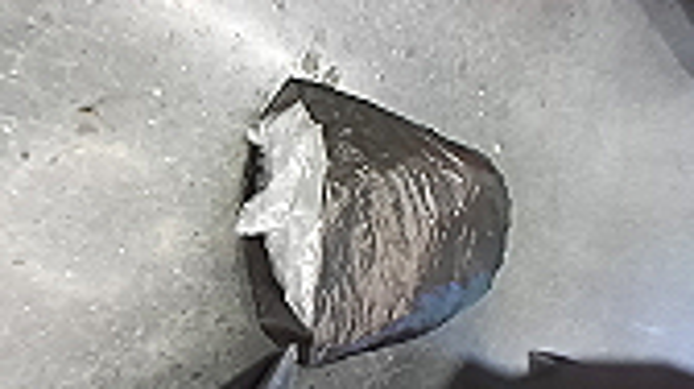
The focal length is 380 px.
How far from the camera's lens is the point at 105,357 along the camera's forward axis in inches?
17.79

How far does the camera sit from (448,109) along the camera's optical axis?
691 millimetres

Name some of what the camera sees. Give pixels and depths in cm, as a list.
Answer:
- trash bag (415,229): 40.4 cm
- grey floor (113,208): 45.3 cm

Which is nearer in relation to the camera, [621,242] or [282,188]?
[282,188]

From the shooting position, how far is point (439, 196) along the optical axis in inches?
16.65

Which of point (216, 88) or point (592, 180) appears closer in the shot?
point (216, 88)

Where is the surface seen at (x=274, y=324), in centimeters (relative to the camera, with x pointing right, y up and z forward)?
(-8.4, -15.2, 43.8)

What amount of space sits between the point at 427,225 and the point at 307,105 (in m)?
0.189

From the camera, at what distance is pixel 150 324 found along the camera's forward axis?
0.472 m

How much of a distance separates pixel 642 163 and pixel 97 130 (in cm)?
126.3

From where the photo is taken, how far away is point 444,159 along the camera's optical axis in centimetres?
44.4

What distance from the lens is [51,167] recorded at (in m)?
0.422

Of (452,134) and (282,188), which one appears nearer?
(282,188)

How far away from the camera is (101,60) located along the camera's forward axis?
439mm

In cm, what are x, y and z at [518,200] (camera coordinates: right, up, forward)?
(36.6, -1.4, 80.1)

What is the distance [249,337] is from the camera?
1.730 feet

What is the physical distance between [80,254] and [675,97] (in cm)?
150.2

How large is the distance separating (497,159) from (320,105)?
48.3 cm
